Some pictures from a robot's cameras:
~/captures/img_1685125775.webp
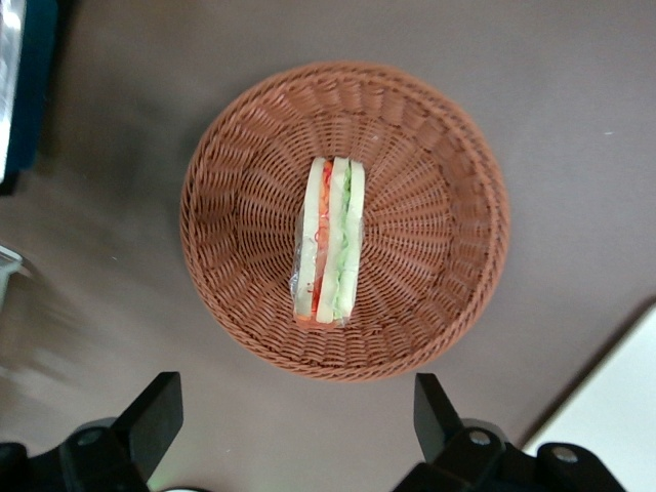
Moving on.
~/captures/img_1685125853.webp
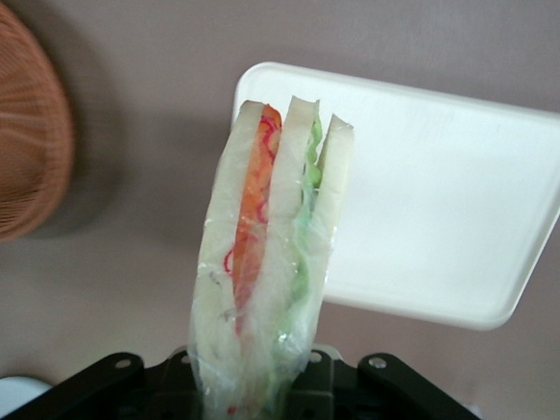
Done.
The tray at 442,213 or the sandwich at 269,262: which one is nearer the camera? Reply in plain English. Of the tray at 442,213 and the sandwich at 269,262, the shallower in depth is the sandwich.
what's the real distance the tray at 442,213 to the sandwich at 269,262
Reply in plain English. As the crow flies, the tray at 442,213 to the sandwich at 269,262 is 36.9cm.
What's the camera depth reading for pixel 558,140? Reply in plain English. From the viewpoint of this photo, pixel 558,140 is 38.1cm away.
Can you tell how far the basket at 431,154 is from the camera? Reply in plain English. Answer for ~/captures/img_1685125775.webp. Seen from the camera, the basket at 431,154 lies at a depth of 36.7cm.
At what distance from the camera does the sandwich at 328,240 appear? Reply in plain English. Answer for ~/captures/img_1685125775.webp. The depth of the sandwich at 328,240 is 32.5cm.
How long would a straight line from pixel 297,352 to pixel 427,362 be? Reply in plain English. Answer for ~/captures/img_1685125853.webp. Going straight from pixel 297,352 to pixel 427,362 covers 47.8cm.
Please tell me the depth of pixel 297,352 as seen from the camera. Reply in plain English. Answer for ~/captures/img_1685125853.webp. From the lens, pixel 297,352 is about 10.1cm away.
